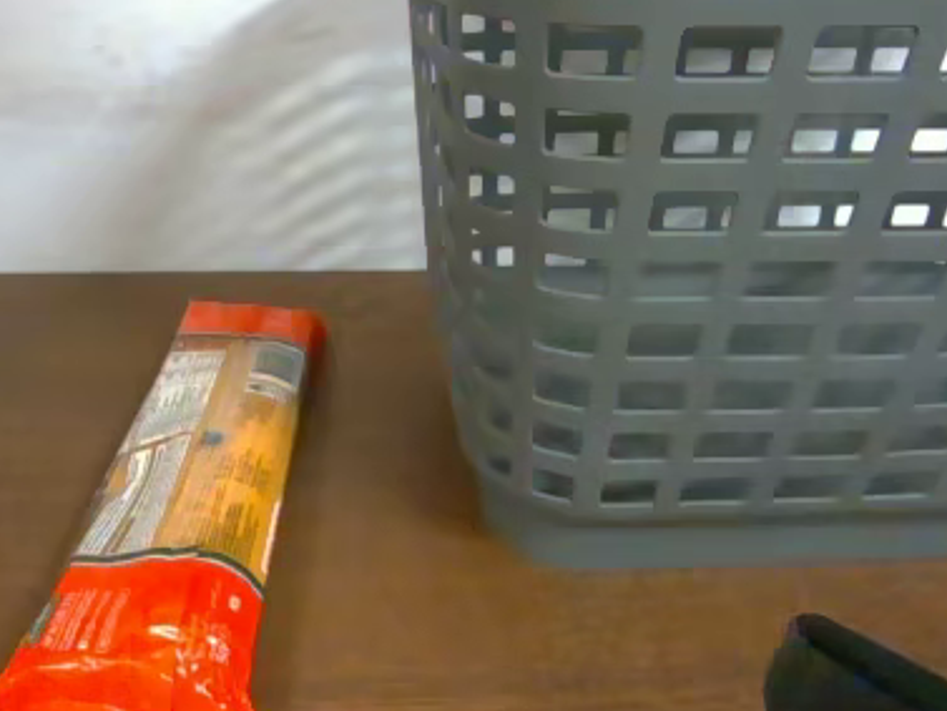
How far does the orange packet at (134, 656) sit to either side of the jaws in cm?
left: 7.7

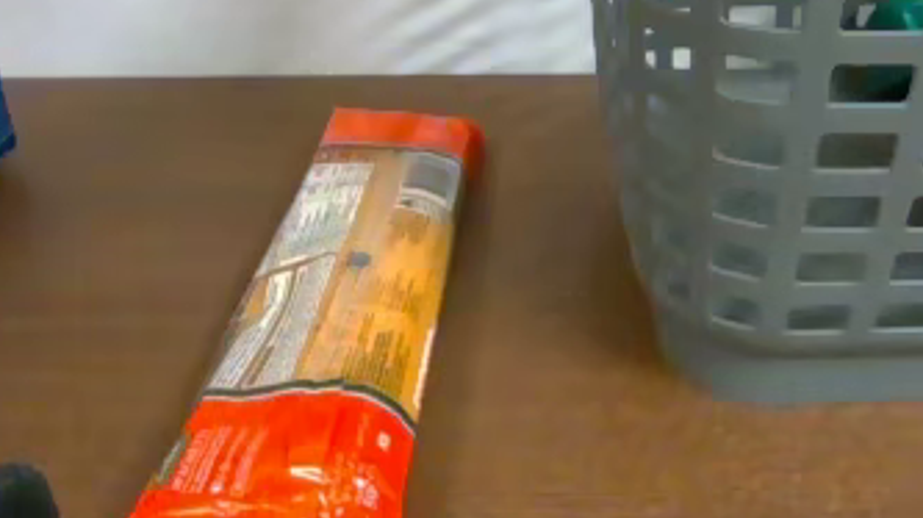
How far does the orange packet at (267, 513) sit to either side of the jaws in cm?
left: 7.8

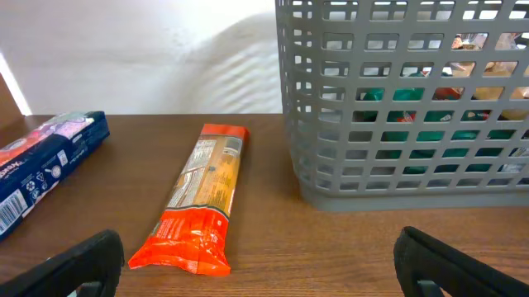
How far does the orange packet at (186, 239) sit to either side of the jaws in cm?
left: 7.7

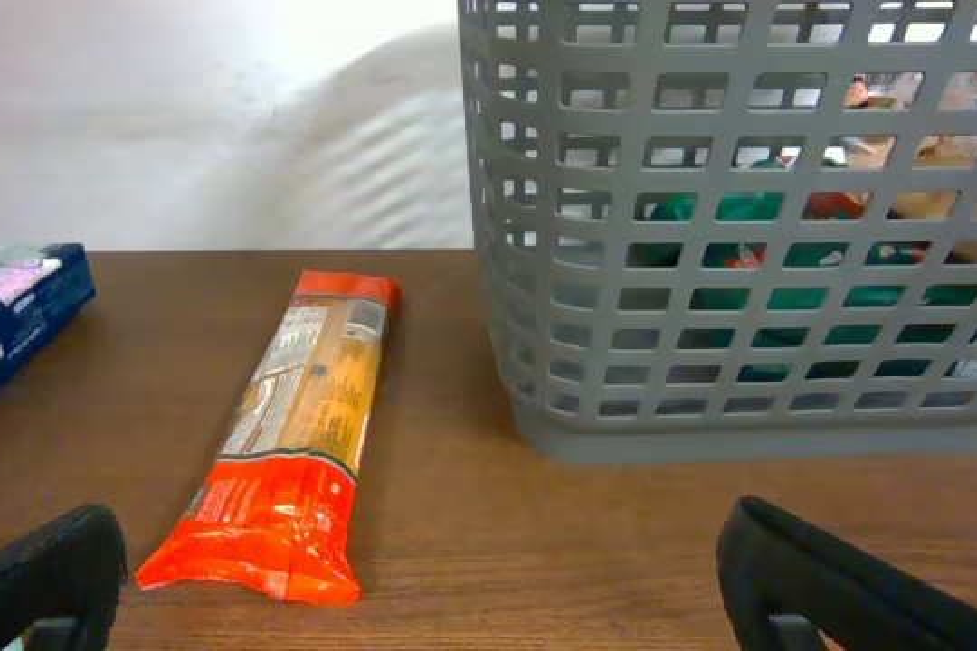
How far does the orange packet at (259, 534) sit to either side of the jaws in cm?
left: 7.8

